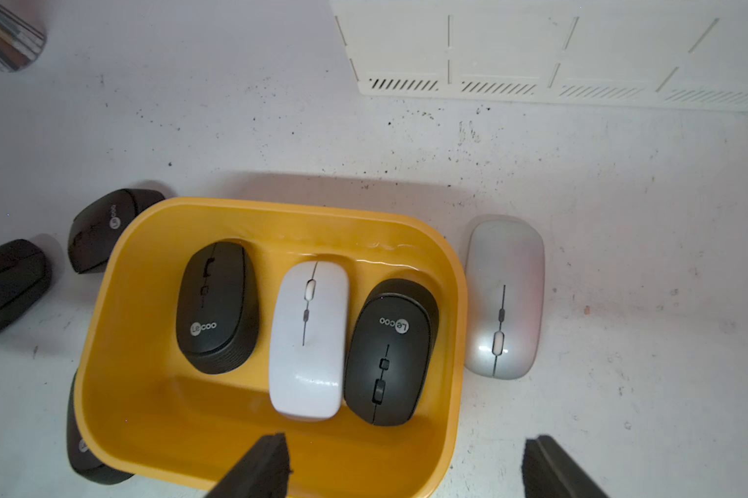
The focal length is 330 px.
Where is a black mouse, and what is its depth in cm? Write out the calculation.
Pixel: (396, 324)
Opposite edges: (350, 341), (428, 362)
Span in pixels = √((428 − 350)² + (362 − 341)²) = 81 px
True span ≈ 5.7 cm
Distance = focal length × true span ÷ span in pixels = 330 × 5.7 ÷ 81 = 23.2 cm
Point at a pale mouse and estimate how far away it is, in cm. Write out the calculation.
Pixel: (311, 310)
Opposite edges: (270, 337), (345, 342)
Span in pixels = √((345 − 270)² + (342 − 337)²) = 75 px
True span ≈ 5.6 cm
Distance = focal length × true span ÷ span in pixels = 330 × 5.6 ÷ 75 = 24.6 cm
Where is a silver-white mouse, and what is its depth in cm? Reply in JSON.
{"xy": [508, 250], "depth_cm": 24.8}
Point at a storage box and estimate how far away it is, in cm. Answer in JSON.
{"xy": [170, 422], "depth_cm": 24.5}
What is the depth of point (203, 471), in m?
0.203
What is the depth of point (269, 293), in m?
0.278
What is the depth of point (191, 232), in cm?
25.7
